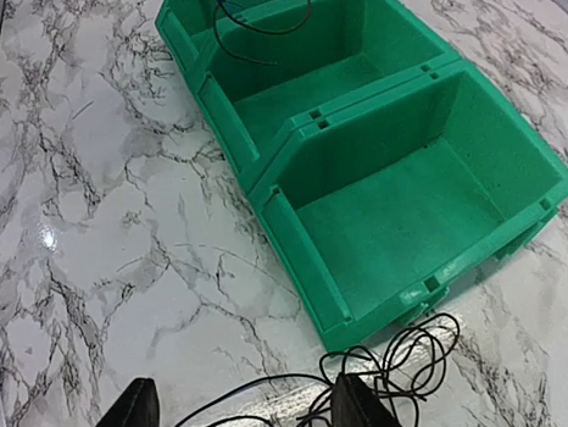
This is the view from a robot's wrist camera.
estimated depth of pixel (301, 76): 37 centimetres
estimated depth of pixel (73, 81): 41 centimetres
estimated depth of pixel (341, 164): 28 centimetres
